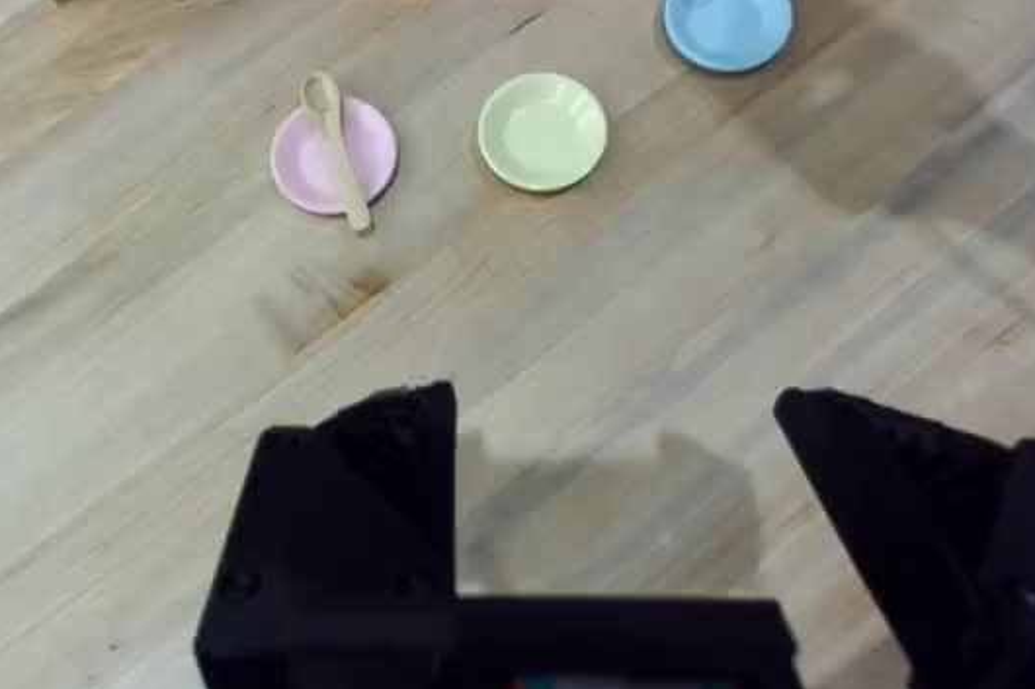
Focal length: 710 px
estimated width of the yellow plate at x=543, y=116 ... 0.078 meters
the yellow plate at x=543, y=116 distance from viewpoint ... 0.448 meters
